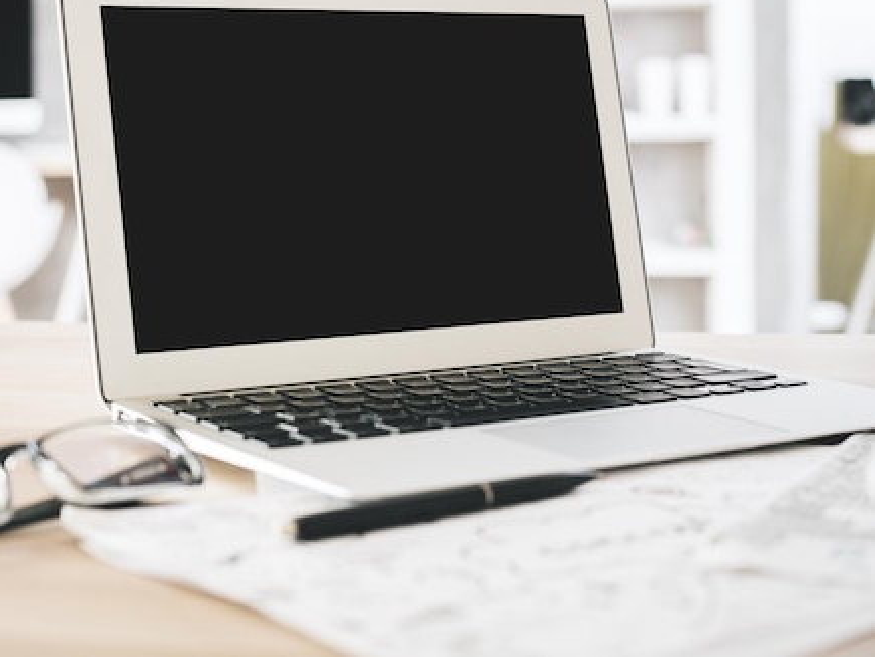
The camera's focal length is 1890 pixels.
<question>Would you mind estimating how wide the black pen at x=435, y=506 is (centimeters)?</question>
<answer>Close to 0.9 centimeters.</answer>
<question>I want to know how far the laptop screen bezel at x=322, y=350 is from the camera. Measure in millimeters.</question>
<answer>The camera is 929 millimeters from the laptop screen bezel at x=322, y=350.</answer>
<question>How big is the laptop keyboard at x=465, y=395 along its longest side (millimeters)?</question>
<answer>Approximately 292 millimeters.</answer>
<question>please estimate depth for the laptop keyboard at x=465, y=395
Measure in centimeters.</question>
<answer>Roughly 86.6 centimeters.</answer>
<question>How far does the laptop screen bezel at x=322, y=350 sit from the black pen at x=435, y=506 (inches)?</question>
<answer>That's roughly 9.5 inches.</answer>
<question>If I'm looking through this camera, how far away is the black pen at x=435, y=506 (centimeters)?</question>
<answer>I'd estimate 69.3 centimeters.</answer>
